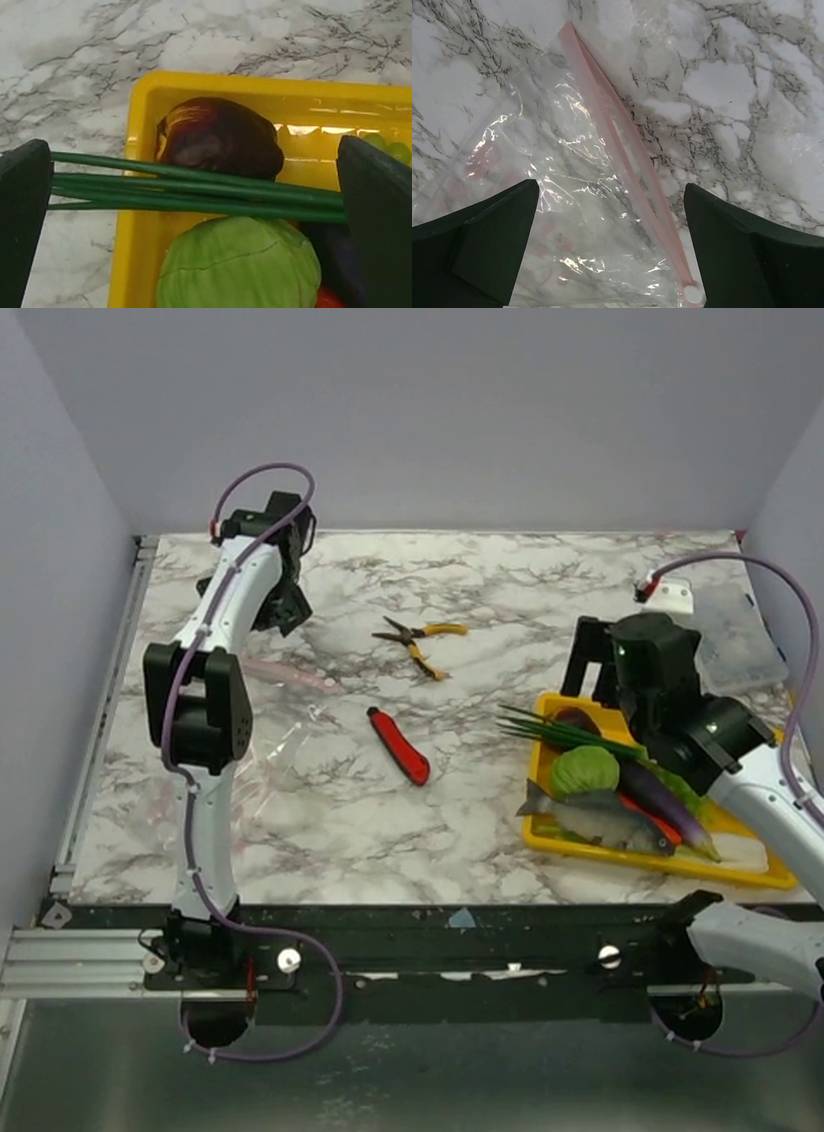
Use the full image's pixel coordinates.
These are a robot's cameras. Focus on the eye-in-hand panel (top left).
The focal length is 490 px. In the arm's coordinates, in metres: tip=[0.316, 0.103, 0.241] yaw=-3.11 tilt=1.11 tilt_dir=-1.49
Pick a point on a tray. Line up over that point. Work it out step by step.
Tray: pixel (308, 102)
Where the gripper would land: (227, 175)
Offset right in the picture ≈ 0.054 m
Offset up in the picture ≈ 0.049 m
Picture right, in the arm's axes = (cos(yaw), sin(yaw)) = (cos(-3.11), sin(-3.11)) = (-1.000, -0.032)
Picture up, in the arm's axes = (-sin(yaw), cos(yaw)) = (0.032, -1.000)
Move = offset right · picture right + offset up · picture up = 0.054 · (-1.000, -0.032) + 0.049 · (0.032, -1.000) = (-0.052, -0.051) m
Goal = tip + move = (0.316, 0.103) + (-0.052, -0.051) = (0.264, 0.052) m
Length of the move = √((-0.052)² + (-0.051)²) = 0.073 m
Already lined up (within 0.02 m)? 0.073 ≥ 0.02, so no
